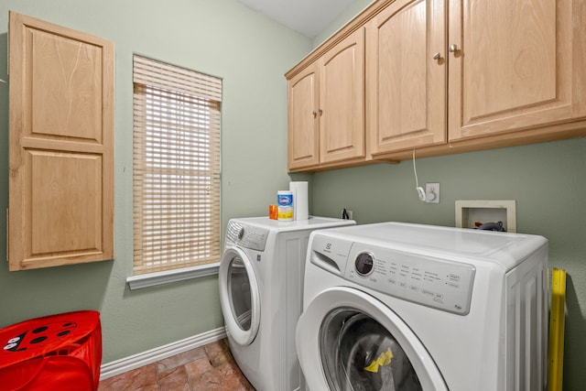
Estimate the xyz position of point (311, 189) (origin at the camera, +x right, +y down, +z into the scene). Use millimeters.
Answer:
(184, -63, 2414)

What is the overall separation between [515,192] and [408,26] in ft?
3.12

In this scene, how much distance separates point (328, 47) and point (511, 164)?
4.30ft

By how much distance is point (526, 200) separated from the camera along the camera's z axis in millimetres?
1110

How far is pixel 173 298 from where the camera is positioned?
1.74 metres

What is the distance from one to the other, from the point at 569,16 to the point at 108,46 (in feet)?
6.66

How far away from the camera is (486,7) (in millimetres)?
958

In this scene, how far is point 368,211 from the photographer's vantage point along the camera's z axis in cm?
183

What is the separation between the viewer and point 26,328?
123 cm

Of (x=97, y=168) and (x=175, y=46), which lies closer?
(x=97, y=168)

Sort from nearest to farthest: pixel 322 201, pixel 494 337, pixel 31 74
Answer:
pixel 494 337, pixel 31 74, pixel 322 201

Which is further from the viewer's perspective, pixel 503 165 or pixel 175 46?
pixel 175 46

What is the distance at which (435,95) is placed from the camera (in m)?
1.13

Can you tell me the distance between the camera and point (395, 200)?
5.44 feet

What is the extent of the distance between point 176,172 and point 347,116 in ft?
4.06

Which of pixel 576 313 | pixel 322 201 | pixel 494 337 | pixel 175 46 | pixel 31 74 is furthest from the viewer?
pixel 322 201

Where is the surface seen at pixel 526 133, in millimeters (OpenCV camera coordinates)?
(869, -232, 917)

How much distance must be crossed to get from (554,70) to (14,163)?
2249 millimetres

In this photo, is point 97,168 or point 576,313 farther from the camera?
point 97,168

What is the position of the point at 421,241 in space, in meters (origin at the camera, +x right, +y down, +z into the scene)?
(0.45, 0.16, 0.87)

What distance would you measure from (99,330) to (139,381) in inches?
17.6

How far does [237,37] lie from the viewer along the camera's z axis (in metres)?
1.97

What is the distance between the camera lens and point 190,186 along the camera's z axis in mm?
1798
